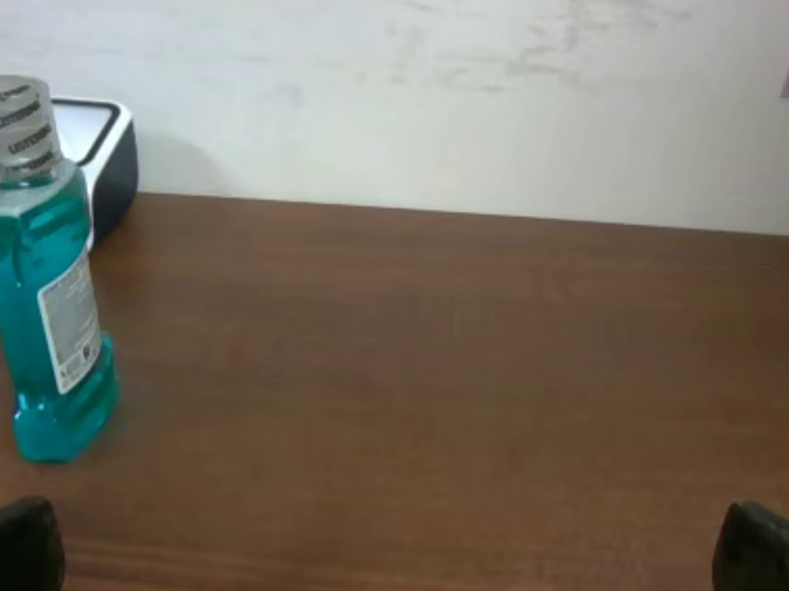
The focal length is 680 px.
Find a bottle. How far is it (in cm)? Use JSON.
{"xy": [28, 225], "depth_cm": 27.2}
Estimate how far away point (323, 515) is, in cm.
31.2
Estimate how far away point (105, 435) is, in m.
0.347
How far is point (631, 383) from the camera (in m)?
0.416
